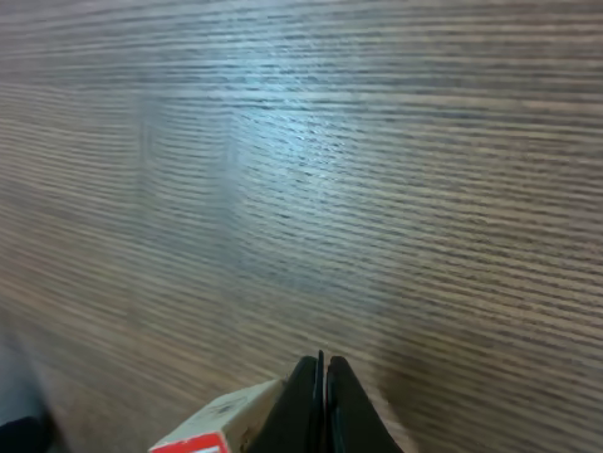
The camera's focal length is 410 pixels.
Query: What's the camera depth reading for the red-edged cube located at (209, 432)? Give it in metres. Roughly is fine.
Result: 0.10 m
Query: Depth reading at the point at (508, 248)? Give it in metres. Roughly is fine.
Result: 0.09 m
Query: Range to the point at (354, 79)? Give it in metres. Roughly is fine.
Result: 0.11 m
